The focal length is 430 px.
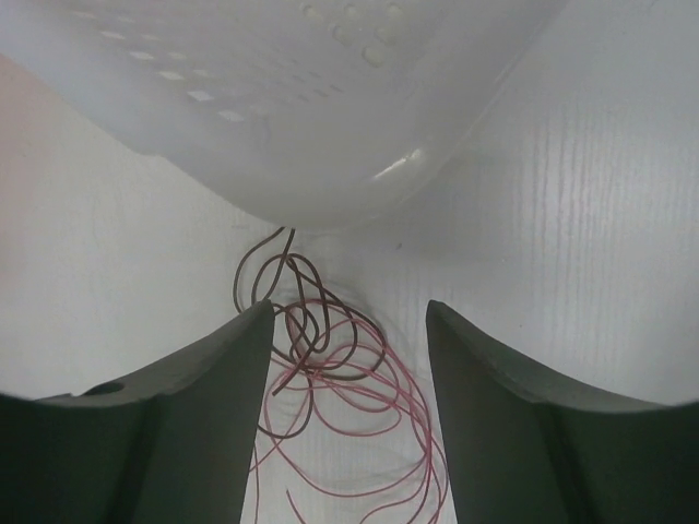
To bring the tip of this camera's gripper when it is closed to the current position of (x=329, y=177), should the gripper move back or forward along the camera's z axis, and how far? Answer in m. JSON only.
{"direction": "back", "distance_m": 0.050}

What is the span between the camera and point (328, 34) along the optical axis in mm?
185

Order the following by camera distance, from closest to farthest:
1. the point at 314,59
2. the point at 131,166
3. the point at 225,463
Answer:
the point at 225,463 → the point at 314,59 → the point at 131,166

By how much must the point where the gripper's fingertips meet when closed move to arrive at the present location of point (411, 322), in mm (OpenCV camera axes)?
(31, 10, 61)

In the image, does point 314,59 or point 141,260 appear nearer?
point 314,59

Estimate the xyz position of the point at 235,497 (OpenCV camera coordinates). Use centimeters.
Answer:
(-2.8, 5.6, 10.4)

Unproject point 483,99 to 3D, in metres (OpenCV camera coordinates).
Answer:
(0.055, -0.070, 0.177)

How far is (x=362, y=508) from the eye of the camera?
248 millimetres

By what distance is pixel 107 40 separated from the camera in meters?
0.109

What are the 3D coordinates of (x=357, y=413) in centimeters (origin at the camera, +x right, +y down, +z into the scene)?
(0.4, 7.9, 23.2)

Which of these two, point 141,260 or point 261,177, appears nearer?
point 261,177

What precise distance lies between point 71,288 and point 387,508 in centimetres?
23.2

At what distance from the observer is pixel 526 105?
17.3 cm

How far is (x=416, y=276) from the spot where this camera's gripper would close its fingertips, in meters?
0.065

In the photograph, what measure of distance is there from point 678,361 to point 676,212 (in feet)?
0.215

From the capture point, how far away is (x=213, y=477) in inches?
3.47

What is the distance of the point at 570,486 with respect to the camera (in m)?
0.057

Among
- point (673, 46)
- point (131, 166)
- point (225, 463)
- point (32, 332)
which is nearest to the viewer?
point (225, 463)

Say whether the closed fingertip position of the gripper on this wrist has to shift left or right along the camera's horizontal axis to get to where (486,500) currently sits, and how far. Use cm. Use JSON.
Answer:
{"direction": "right", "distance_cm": 2.9}

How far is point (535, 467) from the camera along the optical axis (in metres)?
0.062

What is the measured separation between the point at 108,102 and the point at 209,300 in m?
0.148

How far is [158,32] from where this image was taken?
0.205 metres

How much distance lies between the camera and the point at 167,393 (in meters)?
0.073

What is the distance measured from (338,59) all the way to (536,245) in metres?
0.120

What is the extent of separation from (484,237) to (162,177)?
0.168 metres
